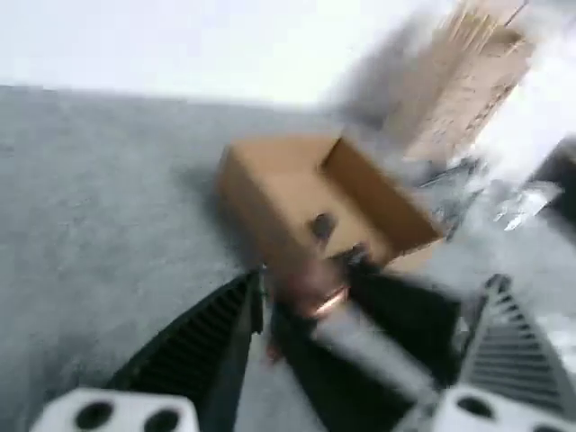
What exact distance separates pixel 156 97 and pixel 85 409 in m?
0.431

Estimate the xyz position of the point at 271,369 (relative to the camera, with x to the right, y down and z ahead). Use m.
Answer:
(-0.010, 0.097, 0.258)

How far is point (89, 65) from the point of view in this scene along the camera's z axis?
0.395 meters

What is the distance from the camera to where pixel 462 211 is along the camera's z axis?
1.645ft

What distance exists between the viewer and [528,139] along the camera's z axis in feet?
3.465

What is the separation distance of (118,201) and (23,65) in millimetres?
169

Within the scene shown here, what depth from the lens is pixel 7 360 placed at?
210 mm

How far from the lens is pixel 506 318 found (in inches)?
3.74

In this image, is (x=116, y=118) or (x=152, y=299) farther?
(x=116, y=118)

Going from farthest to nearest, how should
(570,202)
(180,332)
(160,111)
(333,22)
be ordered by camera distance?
(570,202) → (333,22) → (160,111) → (180,332)

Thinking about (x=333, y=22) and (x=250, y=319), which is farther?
(x=333, y=22)

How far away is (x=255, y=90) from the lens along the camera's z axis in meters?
0.518

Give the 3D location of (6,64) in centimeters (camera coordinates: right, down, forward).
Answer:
(-24.9, -13.5, 35.8)

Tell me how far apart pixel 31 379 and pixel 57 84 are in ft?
0.965

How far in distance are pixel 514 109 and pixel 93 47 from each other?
879 millimetres

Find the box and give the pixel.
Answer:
(279, 193)

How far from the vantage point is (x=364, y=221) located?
415 mm

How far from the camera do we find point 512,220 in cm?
54.7
